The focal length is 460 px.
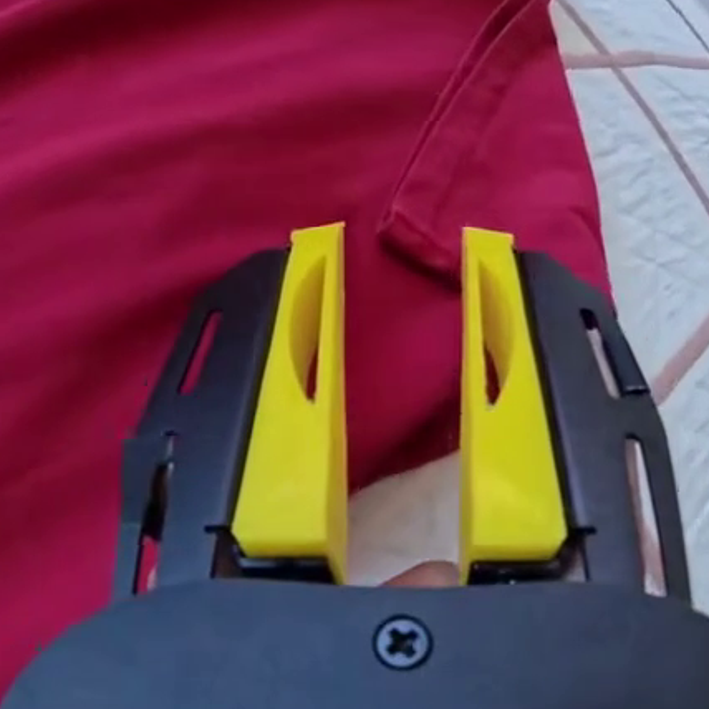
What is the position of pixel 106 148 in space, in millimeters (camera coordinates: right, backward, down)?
(-102, -163, -79)

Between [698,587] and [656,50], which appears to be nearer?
[698,587]

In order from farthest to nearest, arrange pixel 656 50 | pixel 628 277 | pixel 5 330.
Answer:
pixel 656 50, pixel 628 277, pixel 5 330

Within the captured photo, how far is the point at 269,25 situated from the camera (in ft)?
0.650

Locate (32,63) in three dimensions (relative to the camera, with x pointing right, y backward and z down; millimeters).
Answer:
(-154, -161, -126)

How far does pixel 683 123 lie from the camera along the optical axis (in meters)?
0.289

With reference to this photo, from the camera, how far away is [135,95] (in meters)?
0.177

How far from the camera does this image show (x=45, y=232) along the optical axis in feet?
0.517

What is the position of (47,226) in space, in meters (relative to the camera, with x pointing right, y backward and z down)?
(-0.122, -0.158, -0.046)

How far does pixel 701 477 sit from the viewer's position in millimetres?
234

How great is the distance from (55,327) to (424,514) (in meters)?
0.163

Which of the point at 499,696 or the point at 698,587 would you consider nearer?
the point at 499,696

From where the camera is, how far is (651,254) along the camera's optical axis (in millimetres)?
251

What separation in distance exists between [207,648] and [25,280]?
161 mm

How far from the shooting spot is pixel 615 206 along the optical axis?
0.250m

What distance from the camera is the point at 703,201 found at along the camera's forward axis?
277 mm

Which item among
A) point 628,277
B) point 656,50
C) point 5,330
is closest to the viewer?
point 5,330

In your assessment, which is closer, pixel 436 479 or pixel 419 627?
pixel 419 627

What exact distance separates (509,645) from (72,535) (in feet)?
0.526

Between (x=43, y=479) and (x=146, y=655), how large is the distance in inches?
5.02

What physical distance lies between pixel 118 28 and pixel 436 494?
0.259 m

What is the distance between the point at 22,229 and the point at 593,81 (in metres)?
0.354

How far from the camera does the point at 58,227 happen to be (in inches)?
6.27
